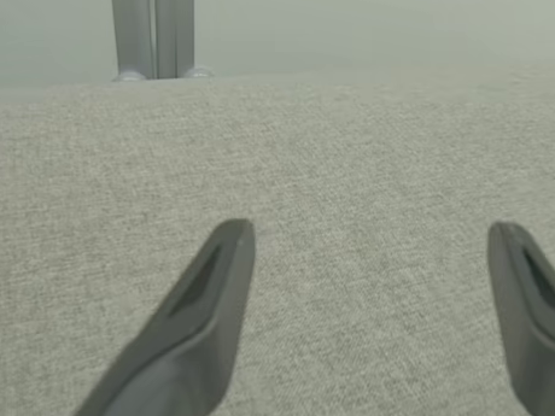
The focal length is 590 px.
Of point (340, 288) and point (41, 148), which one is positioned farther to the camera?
point (41, 148)

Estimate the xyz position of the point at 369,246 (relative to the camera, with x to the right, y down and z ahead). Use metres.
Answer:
(0.032, 0.013, 0.198)

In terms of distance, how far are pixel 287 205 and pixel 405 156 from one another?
0.224ft

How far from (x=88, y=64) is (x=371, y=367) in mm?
510

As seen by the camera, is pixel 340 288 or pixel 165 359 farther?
pixel 340 288

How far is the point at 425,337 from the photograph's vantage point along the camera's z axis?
16.6cm

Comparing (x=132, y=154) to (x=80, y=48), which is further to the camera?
(x=80, y=48)

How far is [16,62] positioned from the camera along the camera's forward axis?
567 millimetres

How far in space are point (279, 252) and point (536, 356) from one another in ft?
0.394

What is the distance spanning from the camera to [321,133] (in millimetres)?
267

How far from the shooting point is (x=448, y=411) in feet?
0.481

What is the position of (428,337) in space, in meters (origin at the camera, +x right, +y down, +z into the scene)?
(0.044, 0.037, 0.166)

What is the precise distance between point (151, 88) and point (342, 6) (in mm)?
385

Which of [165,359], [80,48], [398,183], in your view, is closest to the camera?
[165,359]

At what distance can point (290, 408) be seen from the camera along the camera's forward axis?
0.478ft

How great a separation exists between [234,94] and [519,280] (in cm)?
23.3

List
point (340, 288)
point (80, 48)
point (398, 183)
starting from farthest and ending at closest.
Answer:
point (80, 48)
point (398, 183)
point (340, 288)

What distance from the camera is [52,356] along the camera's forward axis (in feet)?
0.510

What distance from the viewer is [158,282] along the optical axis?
0.179 meters

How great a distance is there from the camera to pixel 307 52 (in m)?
0.654

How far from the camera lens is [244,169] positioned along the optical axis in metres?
0.234

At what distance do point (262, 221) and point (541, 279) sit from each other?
128 millimetres

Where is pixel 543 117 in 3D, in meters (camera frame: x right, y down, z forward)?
(0.144, -0.050, 0.304)
